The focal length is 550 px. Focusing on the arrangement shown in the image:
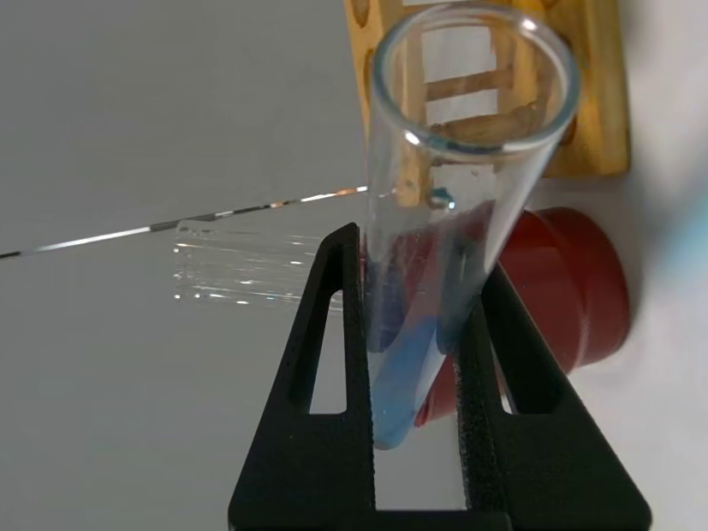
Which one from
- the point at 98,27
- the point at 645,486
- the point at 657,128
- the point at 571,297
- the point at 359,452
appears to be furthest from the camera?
the point at 98,27

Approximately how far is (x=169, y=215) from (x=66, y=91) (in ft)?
0.326

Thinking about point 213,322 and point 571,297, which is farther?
point 213,322

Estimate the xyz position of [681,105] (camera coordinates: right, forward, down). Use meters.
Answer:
(0.105, 0.175, -0.051)

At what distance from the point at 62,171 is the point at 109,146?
0.111 ft

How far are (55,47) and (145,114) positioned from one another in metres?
0.065

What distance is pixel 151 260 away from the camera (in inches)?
14.80

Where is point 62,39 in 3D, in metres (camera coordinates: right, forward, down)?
(-0.183, 0.343, -0.141)

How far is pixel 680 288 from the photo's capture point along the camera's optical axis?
0.632 feet

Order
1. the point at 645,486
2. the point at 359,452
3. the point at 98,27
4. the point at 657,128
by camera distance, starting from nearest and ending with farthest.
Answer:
the point at 359,452, the point at 657,128, the point at 645,486, the point at 98,27

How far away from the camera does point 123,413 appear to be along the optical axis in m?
0.387

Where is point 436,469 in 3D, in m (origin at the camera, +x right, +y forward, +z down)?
(0.067, 0.453, 0.168)

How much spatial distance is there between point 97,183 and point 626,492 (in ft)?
1.194

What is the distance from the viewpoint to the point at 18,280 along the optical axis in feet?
1.175

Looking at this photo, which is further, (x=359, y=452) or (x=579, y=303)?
(x=579, y=303)

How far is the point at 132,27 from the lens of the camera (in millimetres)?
352

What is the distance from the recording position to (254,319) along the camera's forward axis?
1.307 ft

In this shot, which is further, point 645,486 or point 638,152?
point 645,486

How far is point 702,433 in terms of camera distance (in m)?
0.197

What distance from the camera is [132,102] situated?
35.8 centimetres

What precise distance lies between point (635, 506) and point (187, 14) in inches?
14.88

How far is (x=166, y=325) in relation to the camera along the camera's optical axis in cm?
38.5
